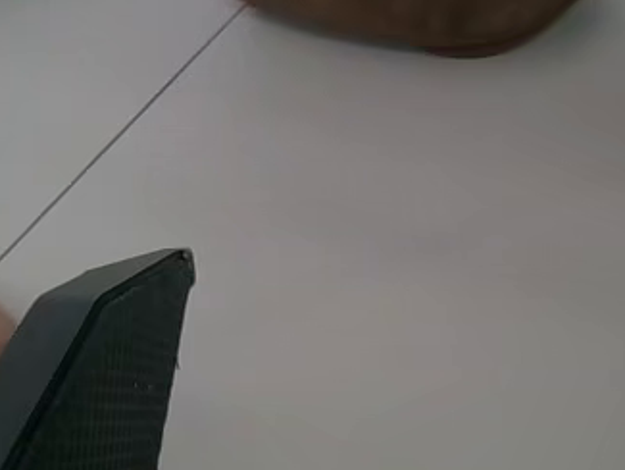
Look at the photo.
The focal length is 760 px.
(1) Between the point at column 116, row 103 and the point at column 149, row 372, which is at greater depth?
Solution: the point at column 116, row 103
(2) How much distance lies between the point at column 133, row 388 and the point at column 320, row 47, point to point? Roughly is fine. Don't use digits.
Solution: thirty-six centimetres
(3) Ranking the point at column 320, row 47 and the point at column 91, row 205 by distance from the camera, which comes out farther?
Solution: the point at column 320, row 47
(4) how far away is the point at column 93, row 374 from the camera in this shot
Roughly is fine. Don't use digits.
Solution: seven centimetres
(5) Looking at this photo, what's the depth of the point at column 150, row 301? Roughly is fine. Don't use digits.
Solution: nine centimetres
(6) How far from the point at column 150, row 301 is the point at column 91, row 205? Roughly is fine. Don't use digits.
Solution: twenty-eight centimetres
(7) Estimate the true distance between the point at column 116, row 103 and the point at column 149, row 372. Roughly is fine. Don't use digits.
Solution: thirty-three centimetres
(8) Along the viewing direction, how far away is the point at column 133, row 388? Roughly is fine. Don't use digits.
Solution: eight centimetres
